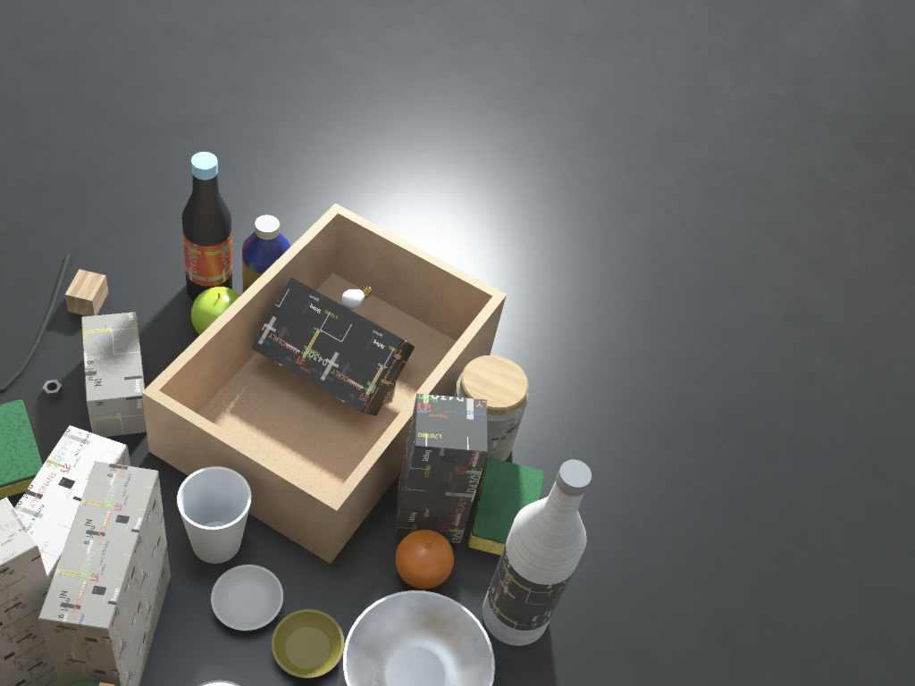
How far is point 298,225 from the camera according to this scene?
158.3 cm

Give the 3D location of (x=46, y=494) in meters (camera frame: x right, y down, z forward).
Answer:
(-0.442, 0.163, 1.188)

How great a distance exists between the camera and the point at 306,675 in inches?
45.60

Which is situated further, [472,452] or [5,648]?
[472,452]

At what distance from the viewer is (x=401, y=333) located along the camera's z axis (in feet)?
4.864

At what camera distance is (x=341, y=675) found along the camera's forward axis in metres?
1.181

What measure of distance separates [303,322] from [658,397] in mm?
487

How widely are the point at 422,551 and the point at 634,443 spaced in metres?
0.354

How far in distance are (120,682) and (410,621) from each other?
31.8cm

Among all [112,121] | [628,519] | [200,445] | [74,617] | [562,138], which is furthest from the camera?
[562,138]

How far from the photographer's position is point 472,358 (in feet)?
4.594

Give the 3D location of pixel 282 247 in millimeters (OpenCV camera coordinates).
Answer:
(-220, -120, 1394)

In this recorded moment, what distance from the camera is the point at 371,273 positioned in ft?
4.883

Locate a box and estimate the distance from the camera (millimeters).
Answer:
(441, 465), 1170 millimeters

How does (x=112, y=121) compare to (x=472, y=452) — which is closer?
(x=472, y=452)

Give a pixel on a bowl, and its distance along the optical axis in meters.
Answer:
(307,643), 1.193 meters

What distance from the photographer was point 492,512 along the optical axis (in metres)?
1.294

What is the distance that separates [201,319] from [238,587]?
0.352 metres

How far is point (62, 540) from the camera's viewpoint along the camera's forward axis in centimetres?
115.8
